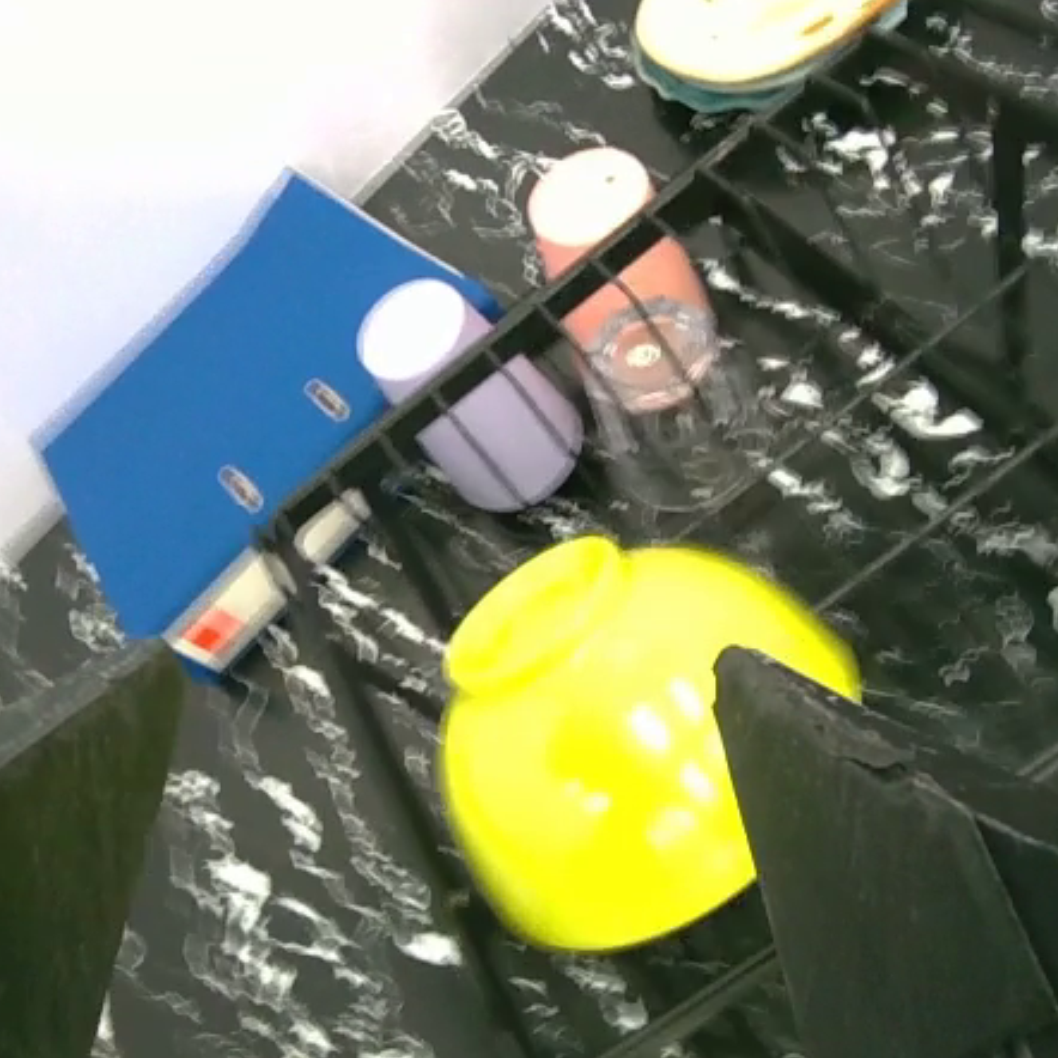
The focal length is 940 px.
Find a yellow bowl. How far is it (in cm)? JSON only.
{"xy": [585, 781], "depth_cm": 20.4}
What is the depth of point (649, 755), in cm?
20.0
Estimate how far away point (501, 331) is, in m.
0.32
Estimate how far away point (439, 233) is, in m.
0.74
